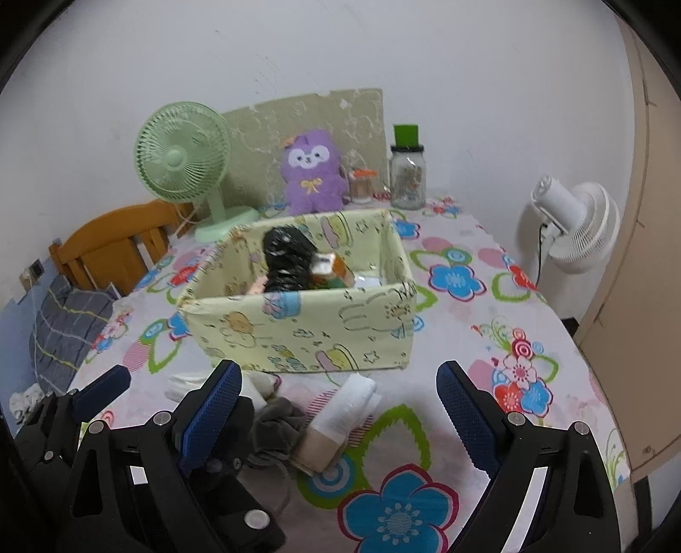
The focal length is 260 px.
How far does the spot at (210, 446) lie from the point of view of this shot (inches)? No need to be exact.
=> Approximately 3 in.
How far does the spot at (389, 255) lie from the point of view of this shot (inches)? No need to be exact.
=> Approximately 10 in.
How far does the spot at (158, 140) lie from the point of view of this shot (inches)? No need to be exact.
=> Approximately 14 in.
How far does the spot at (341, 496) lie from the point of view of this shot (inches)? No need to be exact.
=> Approximately 6 in.
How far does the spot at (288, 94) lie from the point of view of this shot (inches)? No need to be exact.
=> Approximately 19 in.
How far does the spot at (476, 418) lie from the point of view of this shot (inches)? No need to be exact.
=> Approximately 3 in.
